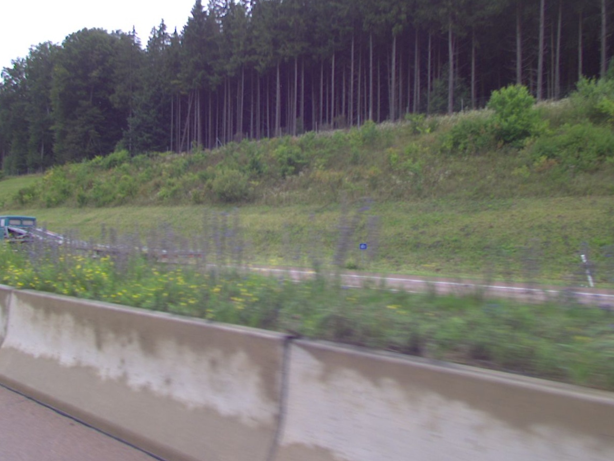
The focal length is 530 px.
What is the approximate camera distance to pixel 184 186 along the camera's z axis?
49.6 m

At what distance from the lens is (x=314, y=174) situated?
38774 mm

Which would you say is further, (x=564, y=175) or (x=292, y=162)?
(x=292, y=162)

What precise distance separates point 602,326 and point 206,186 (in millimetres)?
48474

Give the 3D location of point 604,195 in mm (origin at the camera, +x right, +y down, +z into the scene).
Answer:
(14598, -1721, 27592)

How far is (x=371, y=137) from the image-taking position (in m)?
45.9

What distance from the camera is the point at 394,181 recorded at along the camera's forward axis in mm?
36421

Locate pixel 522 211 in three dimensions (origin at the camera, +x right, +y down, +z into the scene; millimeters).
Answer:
(11036, -989, 28361)

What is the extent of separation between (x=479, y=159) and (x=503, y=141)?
237 cm

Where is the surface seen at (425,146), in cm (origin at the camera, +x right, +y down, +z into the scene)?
(908, -630, 4160)

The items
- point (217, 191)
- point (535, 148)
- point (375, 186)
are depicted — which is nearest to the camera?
point (535, 148)

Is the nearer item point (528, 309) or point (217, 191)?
point (528, 309)

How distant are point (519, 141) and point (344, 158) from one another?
13.9 metres

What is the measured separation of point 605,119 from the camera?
3614cm

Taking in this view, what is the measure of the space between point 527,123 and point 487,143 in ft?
8.57

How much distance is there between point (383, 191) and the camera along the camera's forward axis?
117 ft

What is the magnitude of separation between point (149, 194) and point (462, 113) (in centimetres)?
3178

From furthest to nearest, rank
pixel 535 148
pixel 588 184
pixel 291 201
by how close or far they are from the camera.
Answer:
pixel 291 201 → pixel 535 148 → pixel 588 184

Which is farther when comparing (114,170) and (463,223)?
(114,170)

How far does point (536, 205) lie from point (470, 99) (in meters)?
29.2

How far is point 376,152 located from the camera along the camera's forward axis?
45154mm

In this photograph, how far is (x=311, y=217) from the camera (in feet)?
118

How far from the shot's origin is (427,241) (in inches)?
1106
